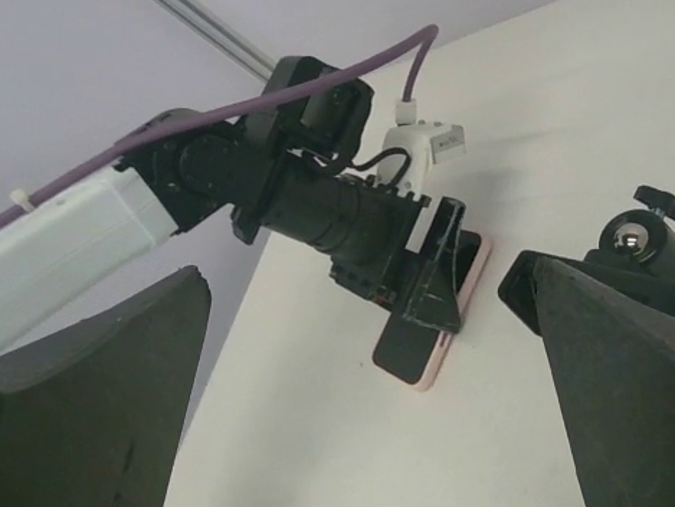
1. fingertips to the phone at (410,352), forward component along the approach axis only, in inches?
~5.5 inches
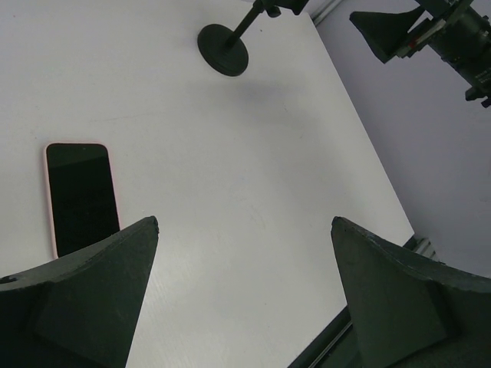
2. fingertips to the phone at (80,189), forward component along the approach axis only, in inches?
~5.8 inches
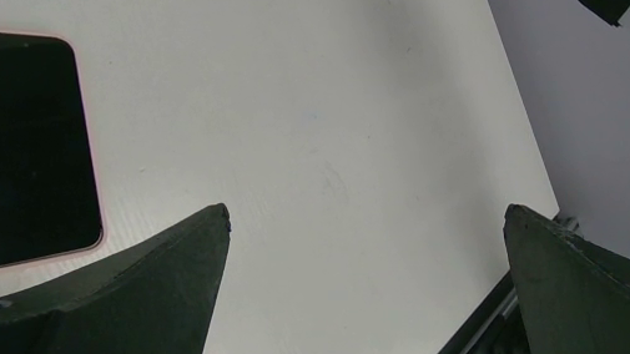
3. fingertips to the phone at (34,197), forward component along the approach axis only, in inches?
~3.5 inches
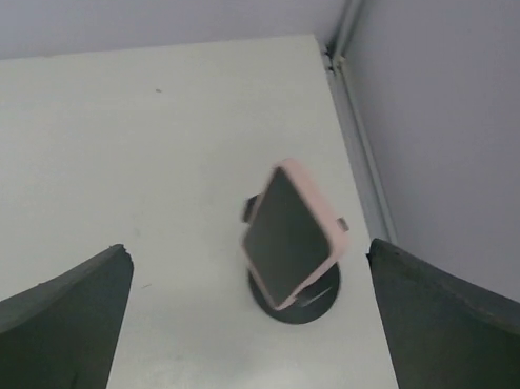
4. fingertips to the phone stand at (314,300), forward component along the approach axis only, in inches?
~5.3 inches
